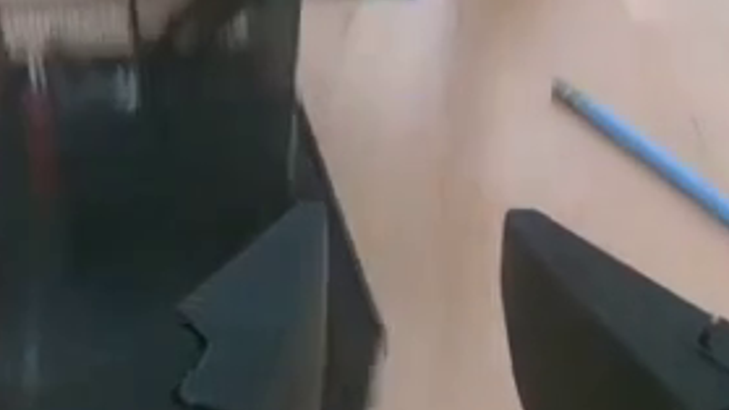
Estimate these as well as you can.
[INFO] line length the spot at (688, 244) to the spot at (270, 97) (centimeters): 16.5
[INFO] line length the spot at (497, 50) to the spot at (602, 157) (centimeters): 8.4
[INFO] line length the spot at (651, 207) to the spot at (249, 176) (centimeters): 16.1
